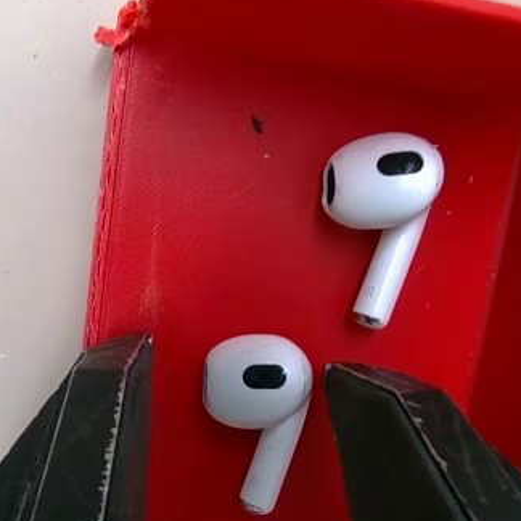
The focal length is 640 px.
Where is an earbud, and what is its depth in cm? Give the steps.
Location: (383, 180)
Edge pixels: (323, 204), (419, 242)
Span in the image = √((419 - 323)² + (242 - 204)²) = 103 px
Physical span ≈ 1.7 cm
Depth = focal length × physical span / span in the image = 640 × 1.7 / 103 = 10.6 cm
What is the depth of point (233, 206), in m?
0.104
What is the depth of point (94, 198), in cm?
10.4
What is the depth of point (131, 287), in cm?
10.4
